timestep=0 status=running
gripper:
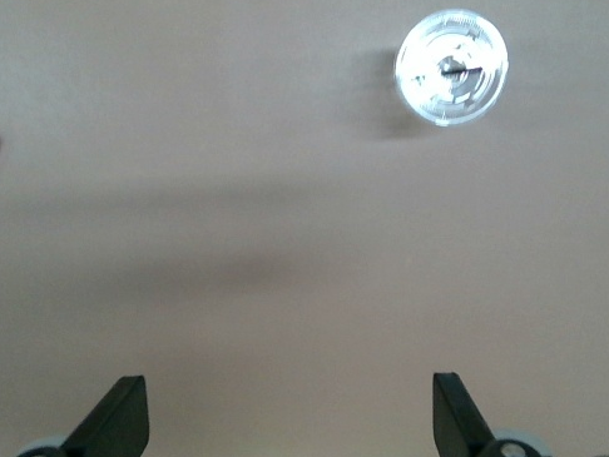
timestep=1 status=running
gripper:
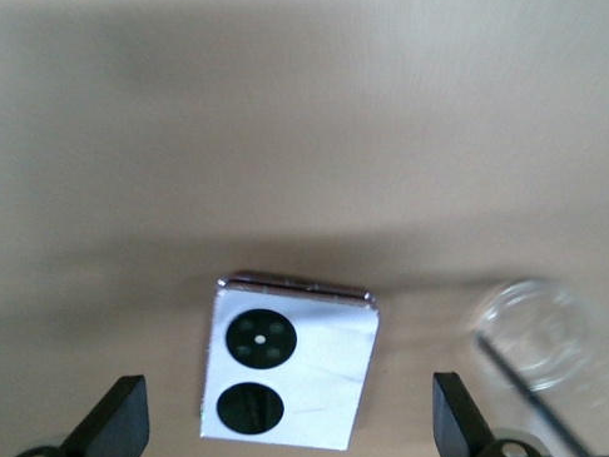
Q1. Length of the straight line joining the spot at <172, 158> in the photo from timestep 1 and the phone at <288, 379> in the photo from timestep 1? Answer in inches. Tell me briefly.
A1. approx 4.7 inches

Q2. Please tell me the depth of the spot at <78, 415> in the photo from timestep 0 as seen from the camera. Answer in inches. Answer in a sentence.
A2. The depth is 26.7 inches.

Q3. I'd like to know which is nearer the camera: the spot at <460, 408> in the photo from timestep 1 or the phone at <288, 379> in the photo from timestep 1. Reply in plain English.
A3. The spot at <460, 408> in the photo from timestep 1, by the look of it.

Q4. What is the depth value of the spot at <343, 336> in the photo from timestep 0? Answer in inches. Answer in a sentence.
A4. Its depth is about 24.8 inches.

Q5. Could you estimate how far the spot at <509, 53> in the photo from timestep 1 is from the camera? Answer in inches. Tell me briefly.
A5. Close to 7.8 inches.

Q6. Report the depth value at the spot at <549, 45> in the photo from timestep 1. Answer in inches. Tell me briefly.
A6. Estimated at 7.7 inches.

